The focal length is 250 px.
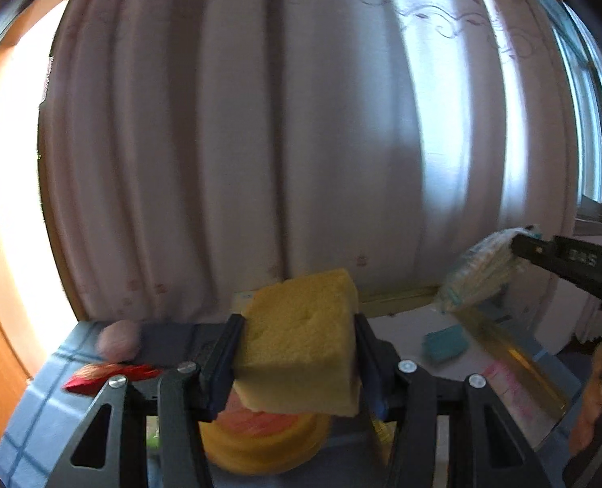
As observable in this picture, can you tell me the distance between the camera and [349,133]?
0.907 ft

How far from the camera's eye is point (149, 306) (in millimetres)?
328

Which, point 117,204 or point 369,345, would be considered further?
point 117,204

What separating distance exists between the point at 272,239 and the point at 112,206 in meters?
0.228

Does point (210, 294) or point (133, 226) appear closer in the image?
point (133, 226)

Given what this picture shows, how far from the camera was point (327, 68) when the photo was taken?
0.242 metres

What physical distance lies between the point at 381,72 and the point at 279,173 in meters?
0.187

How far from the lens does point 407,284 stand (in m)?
0.378

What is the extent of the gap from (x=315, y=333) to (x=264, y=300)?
0.119ft

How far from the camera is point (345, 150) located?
286 mm

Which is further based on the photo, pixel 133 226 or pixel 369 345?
pixel 133 226

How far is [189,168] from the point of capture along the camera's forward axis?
0.271 meters

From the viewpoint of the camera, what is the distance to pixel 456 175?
0.322 meters

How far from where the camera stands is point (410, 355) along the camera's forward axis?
0.264 meters

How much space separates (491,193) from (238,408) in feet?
1.524

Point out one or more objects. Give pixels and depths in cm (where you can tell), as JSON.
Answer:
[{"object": "bag", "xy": [478, 268]}, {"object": "round yellow tin", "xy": [264, 441], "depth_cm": 13.4}, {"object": "blue checked cloth", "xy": [35, 417]}, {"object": "small teal cloth", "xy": [444, 343], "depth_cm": 25.4}, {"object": "red packet", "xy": [110, 372]}, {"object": "gold-rimmed tray", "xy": [518, 357]}]

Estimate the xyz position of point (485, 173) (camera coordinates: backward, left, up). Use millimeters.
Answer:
(-311, -301, 119)

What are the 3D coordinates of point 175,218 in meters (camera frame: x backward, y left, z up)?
(-0.281, 0.156, 0.034)
